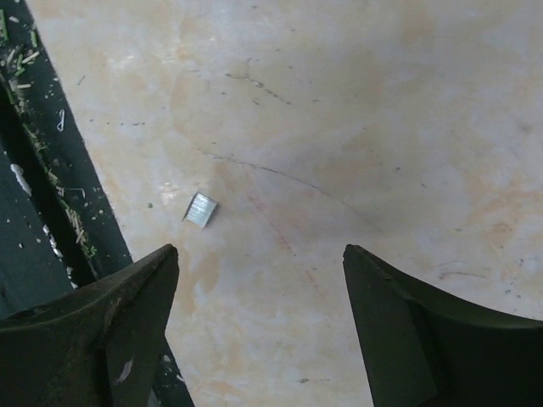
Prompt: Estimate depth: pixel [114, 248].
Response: 21.6 cm

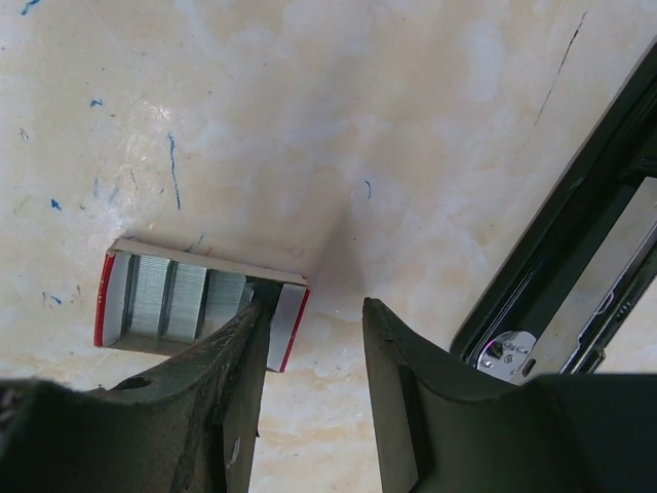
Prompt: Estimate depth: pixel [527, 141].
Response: 14.8 cm

